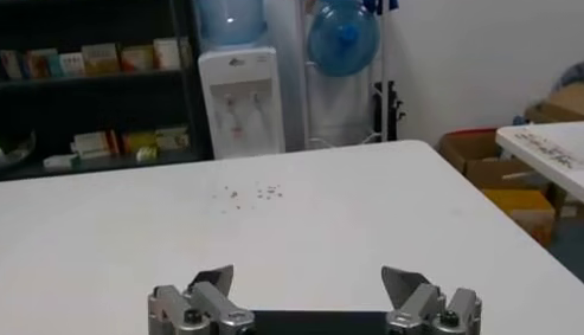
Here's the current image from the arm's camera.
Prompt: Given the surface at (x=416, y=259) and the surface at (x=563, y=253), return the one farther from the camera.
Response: the surface at (x=563, y=253)

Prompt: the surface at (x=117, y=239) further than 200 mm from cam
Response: yep

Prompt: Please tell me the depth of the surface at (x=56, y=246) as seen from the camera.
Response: about 491 mm

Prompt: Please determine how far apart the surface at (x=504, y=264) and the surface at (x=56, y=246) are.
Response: about 521 mm

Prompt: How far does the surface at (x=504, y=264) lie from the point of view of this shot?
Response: about 382 mm

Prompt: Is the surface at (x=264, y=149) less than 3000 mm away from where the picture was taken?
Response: yep

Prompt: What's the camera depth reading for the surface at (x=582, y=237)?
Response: about 1664 mm

